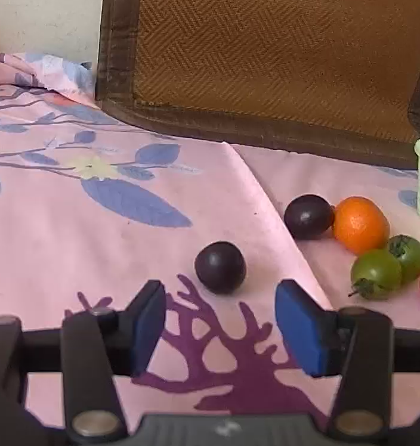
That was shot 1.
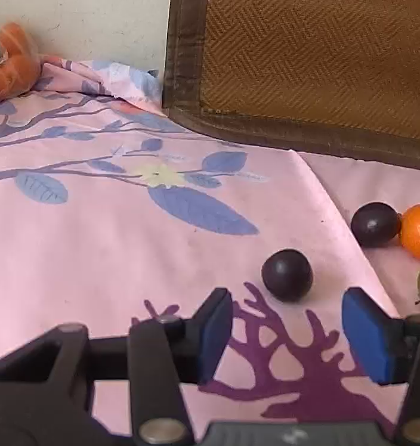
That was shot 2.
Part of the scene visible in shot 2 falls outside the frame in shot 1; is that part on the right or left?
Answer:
Left.
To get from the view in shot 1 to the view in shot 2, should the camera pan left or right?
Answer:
Left.
